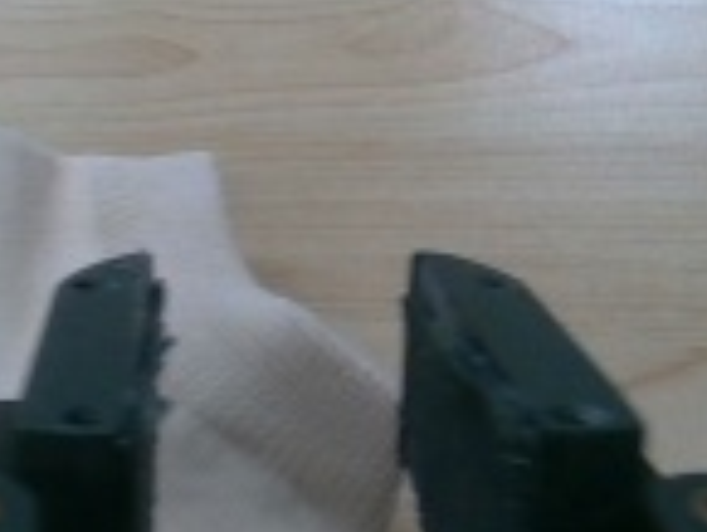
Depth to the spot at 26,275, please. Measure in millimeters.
about 132 millimeters
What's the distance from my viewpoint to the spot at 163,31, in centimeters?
about 20.5 centimeters
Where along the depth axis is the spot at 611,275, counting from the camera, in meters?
about 0.165 meters
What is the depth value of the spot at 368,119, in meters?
about 0.187 meters
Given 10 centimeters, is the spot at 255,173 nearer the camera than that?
nope
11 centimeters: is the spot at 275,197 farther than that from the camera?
yep
